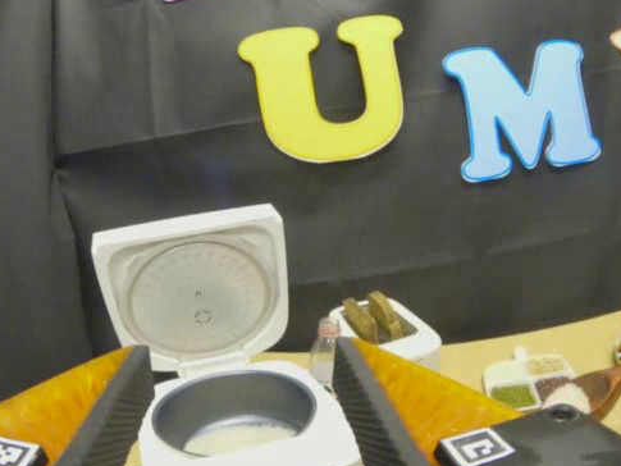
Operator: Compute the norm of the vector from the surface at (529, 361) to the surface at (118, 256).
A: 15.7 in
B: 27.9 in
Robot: B: 27.9 in
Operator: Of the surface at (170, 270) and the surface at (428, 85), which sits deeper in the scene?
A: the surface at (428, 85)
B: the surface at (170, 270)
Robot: A: the surface at (428, 85)
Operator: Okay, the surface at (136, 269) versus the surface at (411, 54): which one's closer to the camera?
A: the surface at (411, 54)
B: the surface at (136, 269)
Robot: B: the surface at (136, 269)
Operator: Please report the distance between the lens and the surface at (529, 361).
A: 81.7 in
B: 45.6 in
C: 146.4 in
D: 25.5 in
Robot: D: 25.5 in
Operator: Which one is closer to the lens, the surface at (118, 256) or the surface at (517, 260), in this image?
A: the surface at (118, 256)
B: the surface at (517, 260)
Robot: A: the surface at (118, 256)
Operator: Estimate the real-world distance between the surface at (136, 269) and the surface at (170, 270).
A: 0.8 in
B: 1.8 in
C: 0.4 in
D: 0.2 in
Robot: B: 1.8 in
